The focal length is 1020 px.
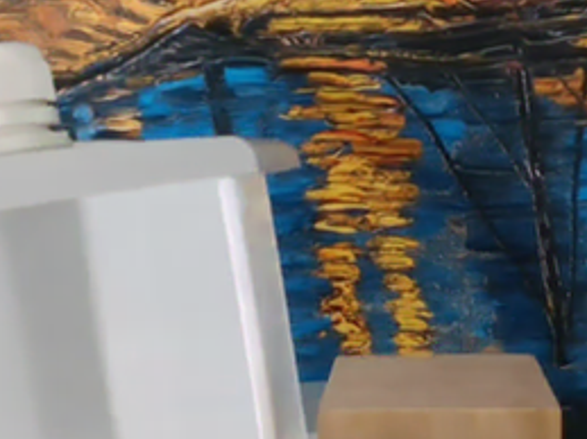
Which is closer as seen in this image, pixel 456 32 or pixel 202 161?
pixel 202 161

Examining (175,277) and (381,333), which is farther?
(381,333)

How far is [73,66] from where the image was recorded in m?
0.500

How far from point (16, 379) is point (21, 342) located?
1.4 cm

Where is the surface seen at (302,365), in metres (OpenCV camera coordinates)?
(0.004, 0.070, 0.496)

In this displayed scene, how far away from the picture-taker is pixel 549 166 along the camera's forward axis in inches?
18.56

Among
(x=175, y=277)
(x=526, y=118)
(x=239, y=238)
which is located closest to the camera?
(x=239, y=238)

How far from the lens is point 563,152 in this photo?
1.543 feet

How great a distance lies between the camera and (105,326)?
39.7 cm

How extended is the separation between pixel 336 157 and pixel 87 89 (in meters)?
0.120

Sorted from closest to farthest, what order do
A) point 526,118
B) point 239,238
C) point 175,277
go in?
point 239,238 → point 175,277 → point 526,118

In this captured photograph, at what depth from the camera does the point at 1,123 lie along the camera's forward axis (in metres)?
0.332

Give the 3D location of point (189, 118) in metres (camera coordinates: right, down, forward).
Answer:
(-0.048, -0.047, 0.494)

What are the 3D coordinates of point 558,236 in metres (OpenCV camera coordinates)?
(0.124, 0.008, 0.471)

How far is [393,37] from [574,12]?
0.281 feet

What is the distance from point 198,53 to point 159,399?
17.4 centimetres

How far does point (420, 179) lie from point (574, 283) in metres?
0.088

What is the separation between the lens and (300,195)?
490 mm

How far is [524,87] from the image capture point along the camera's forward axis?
47.1cm

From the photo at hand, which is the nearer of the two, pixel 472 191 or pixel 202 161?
pixel 202 161

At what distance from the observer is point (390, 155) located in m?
0.481

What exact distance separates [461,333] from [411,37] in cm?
14.3

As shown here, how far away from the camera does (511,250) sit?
476mm
